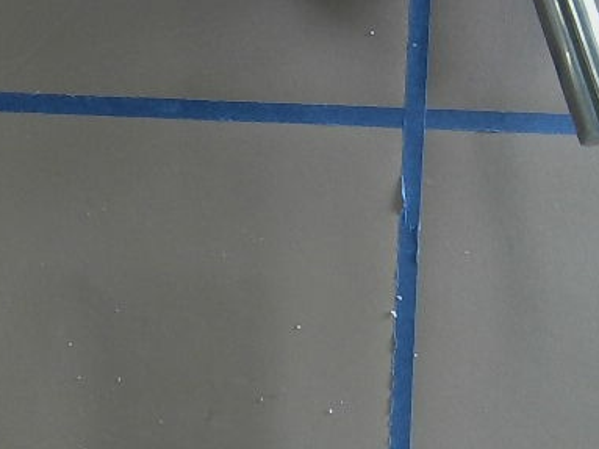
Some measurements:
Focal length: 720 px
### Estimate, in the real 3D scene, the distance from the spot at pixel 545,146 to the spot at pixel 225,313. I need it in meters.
My estimate is 0.175 meters.

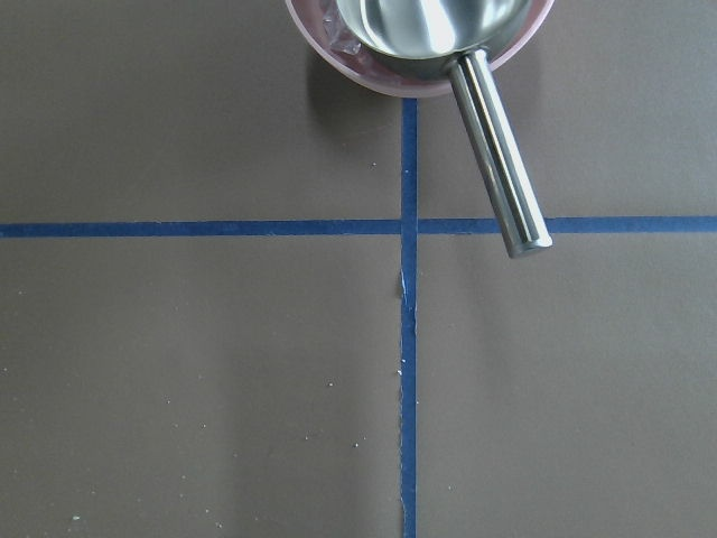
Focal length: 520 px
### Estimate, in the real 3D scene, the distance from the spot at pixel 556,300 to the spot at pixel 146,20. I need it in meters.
My estimate is 0.334 meters.

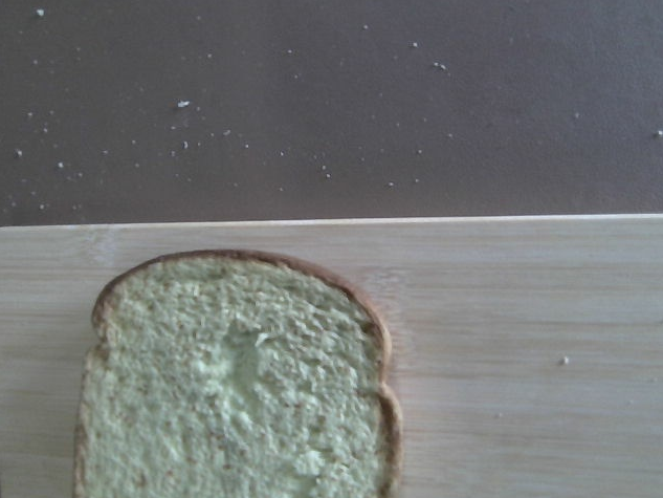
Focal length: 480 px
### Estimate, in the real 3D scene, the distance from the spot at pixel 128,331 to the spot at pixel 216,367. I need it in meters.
My estimate is 0.034 meters.

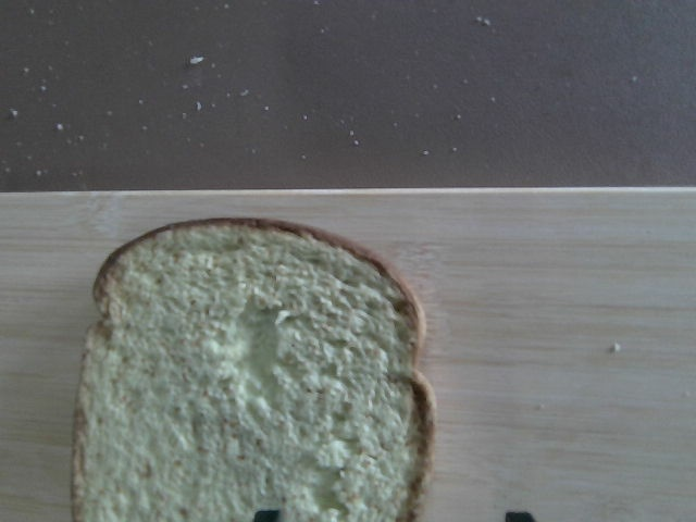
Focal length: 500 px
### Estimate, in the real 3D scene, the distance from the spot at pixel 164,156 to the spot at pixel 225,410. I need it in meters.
My estimate is 0.100 meters.

